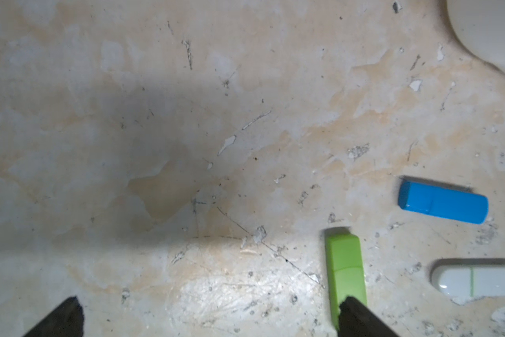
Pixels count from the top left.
Input: Tell me the width of the blue drive at <425, 199> in the real world.
Output: 0.6 inches.
Input: How long is the blue drive at <425, 199> from one end to the other?
Output: 2.1 inches.
Input: What's the camera's distance to the blue drive at <425, 199>?
Output: 6.2 inches.
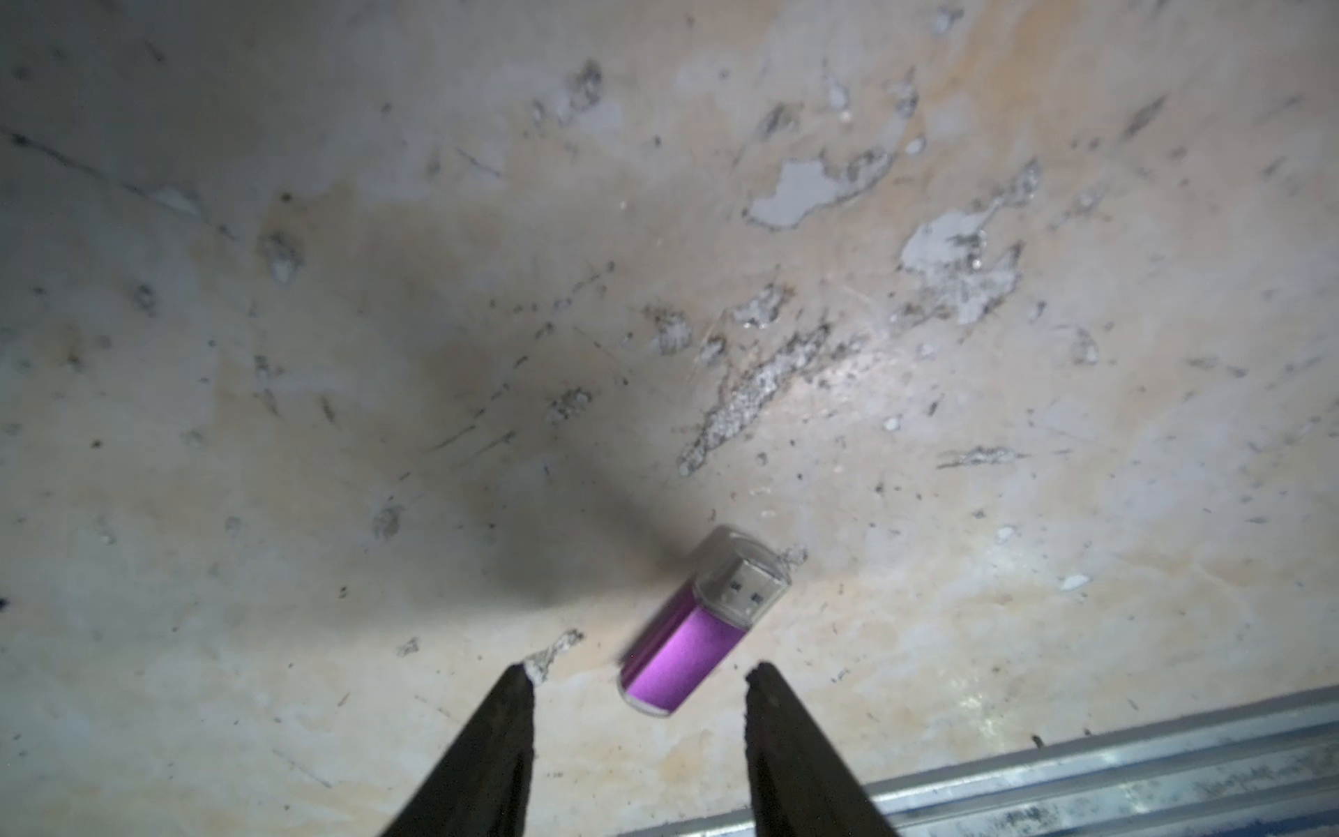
Input: Tell me the width of the purple usb flash drive at <718, 605> in the real world.
Output: 0.7 inches.
Input: How long is the purple usb flash drive at <718, 605> from one end to the other?
Output: 2.0 inches.
Input: What's the camera's distance to the purple usb flash drive at <718, 605>?
Output: 4.2 inches.
